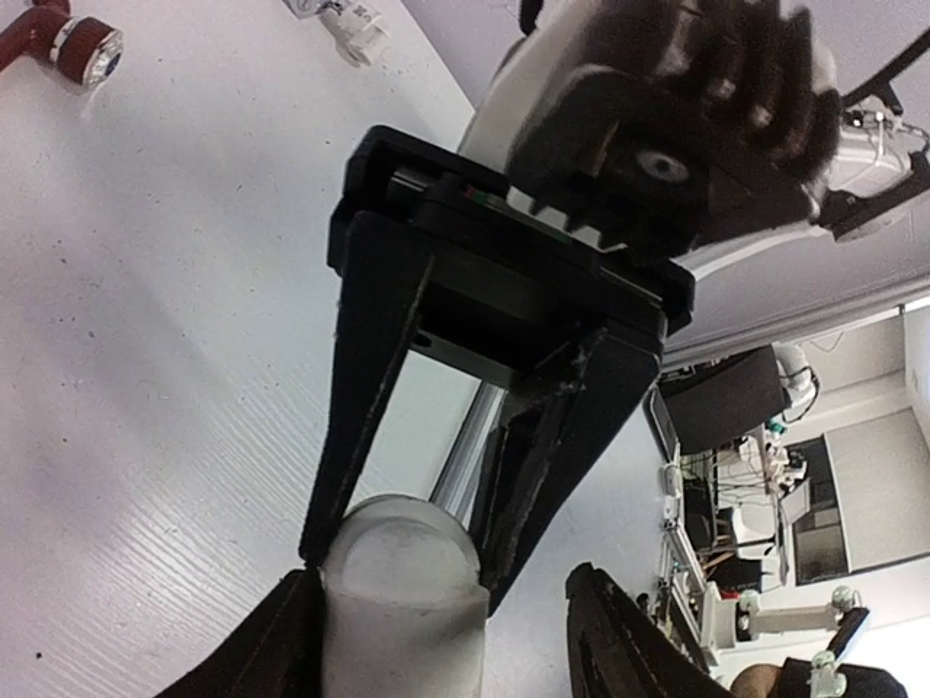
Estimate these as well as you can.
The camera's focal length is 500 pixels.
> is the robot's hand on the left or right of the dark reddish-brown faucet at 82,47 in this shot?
right
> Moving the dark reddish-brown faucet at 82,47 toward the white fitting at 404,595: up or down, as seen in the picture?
down
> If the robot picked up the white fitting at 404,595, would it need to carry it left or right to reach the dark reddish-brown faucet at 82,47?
left
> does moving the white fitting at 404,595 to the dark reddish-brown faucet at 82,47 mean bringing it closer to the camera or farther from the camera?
farther
